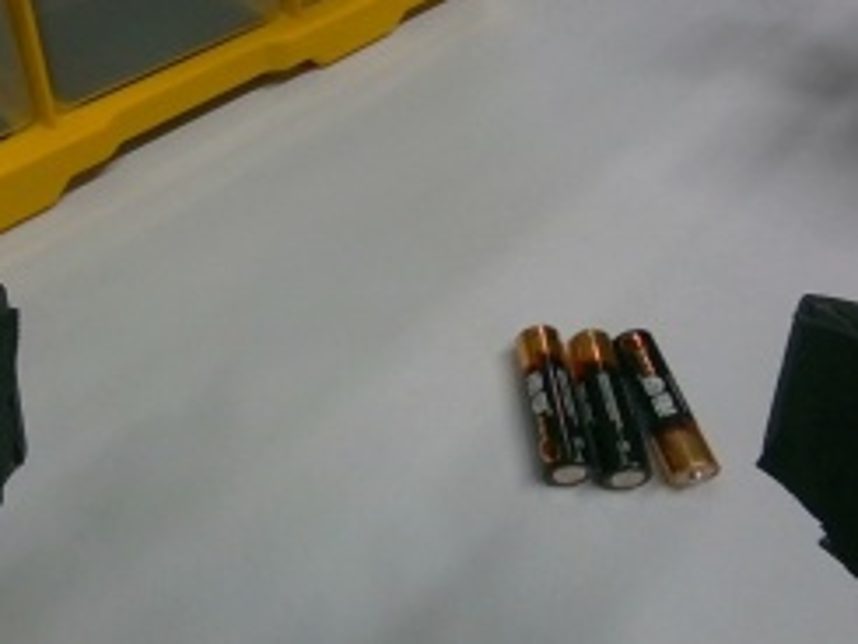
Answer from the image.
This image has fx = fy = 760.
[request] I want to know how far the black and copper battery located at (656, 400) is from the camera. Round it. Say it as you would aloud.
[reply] Twenty-two centimetres
